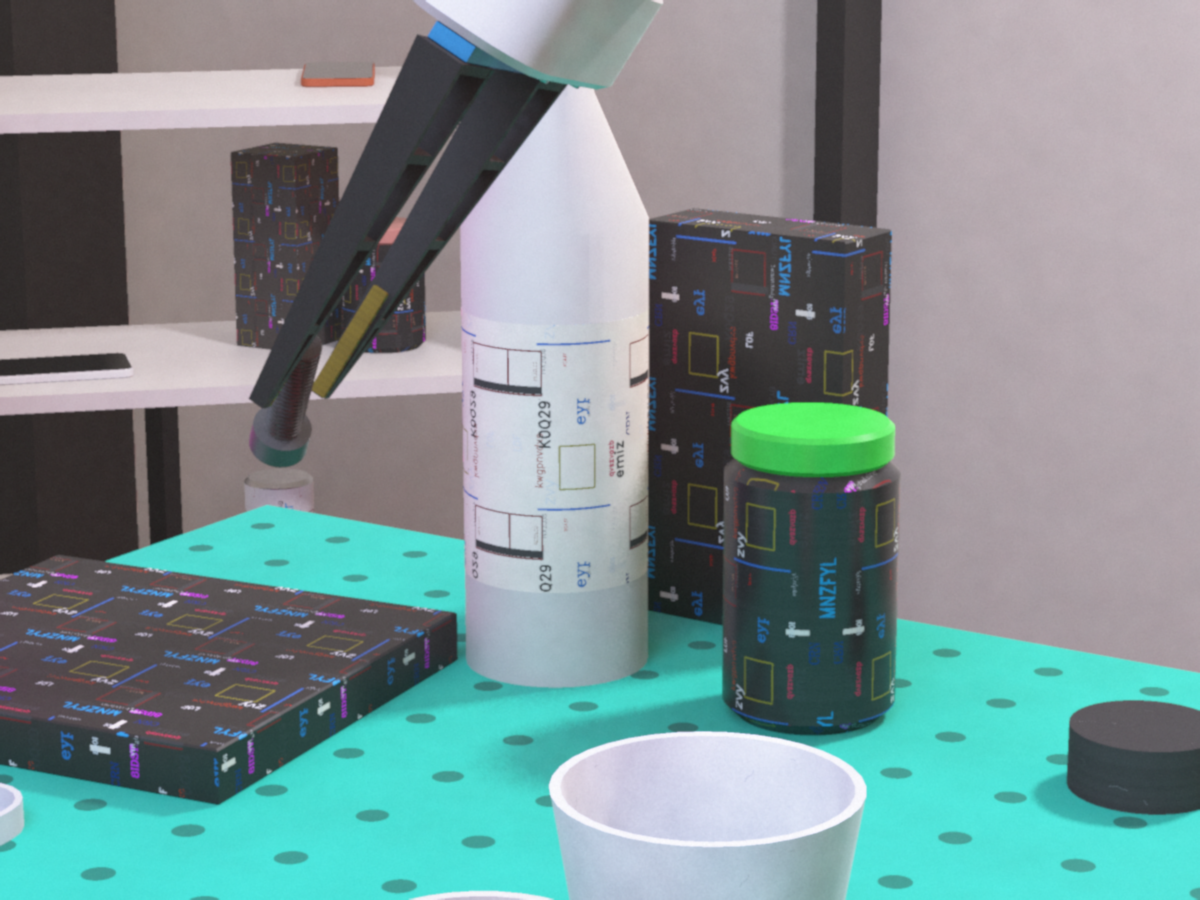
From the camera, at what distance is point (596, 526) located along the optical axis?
1122 millimetres

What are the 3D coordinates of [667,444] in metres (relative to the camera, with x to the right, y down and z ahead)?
(0.029, -0.002, 1.210)

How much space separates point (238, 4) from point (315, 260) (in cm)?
353.3

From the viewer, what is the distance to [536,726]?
1.089 meters

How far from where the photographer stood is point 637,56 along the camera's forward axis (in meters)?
3.897

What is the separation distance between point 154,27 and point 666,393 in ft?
10.840

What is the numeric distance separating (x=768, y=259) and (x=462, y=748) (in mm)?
248

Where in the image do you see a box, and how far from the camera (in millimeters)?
(193, 673), 1084 millimeters

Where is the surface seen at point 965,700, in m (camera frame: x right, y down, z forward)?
(0.146, 0.100, 1.118)

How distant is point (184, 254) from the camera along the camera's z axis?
4428 millimetres

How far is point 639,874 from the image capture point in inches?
30.00

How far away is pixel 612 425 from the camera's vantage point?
111.5 cm

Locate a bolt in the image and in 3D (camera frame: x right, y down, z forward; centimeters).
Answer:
(287, 416), at (-9.7, -1.0, 86.4)

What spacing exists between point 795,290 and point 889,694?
0.585 feet

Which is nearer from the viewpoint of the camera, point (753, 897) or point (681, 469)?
point (753, 897)

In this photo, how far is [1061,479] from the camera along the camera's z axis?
3.678 meters

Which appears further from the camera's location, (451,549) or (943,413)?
(943,413)

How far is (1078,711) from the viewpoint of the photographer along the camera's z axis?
1034mm

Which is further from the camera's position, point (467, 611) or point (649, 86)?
point (649, 86)
